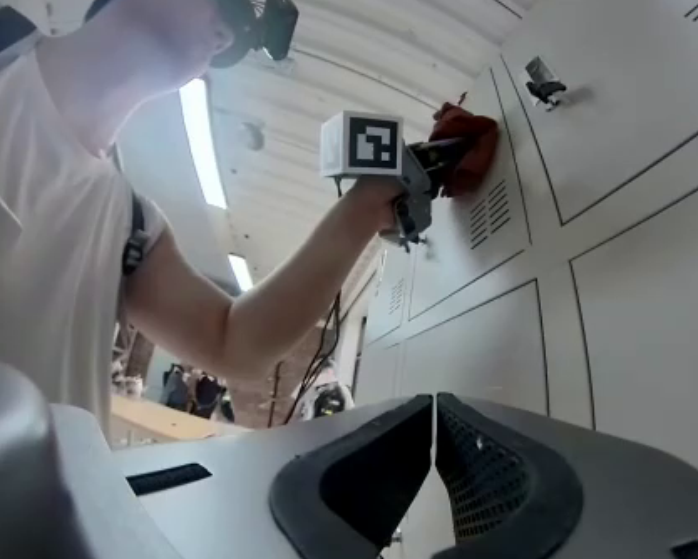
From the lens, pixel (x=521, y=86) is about 22 centimeters away.
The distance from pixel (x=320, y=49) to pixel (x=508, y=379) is 179 centimeters.
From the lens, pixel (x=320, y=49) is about 121 centimeters away.
